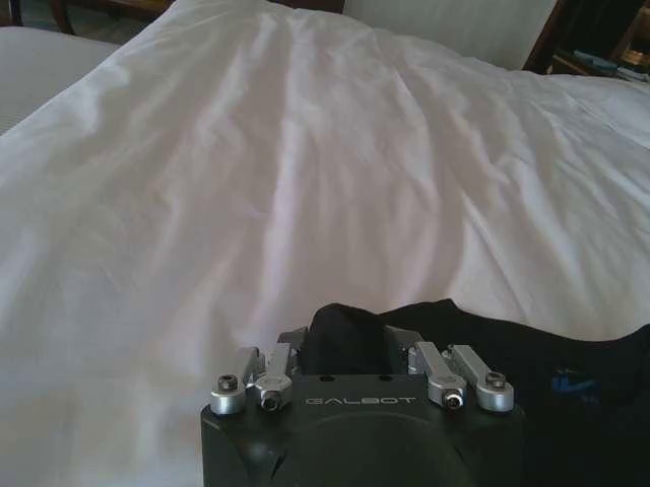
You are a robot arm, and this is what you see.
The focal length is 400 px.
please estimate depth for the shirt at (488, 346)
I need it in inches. Approximately 11.6 in.
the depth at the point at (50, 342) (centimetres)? Approximately 21.2 cm.
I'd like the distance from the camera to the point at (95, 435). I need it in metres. Approximately 0.192 m.
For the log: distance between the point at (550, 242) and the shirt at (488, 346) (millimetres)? Approximately 202 mm.
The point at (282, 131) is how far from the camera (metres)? Approximately 0.482 m.
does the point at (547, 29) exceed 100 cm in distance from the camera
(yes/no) Yes.
